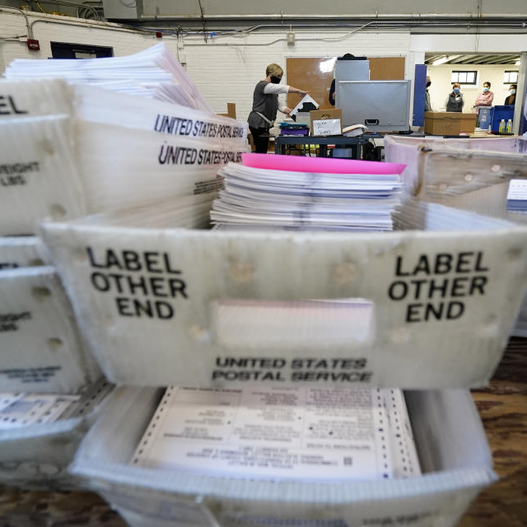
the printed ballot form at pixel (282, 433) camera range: 391 millimetres.
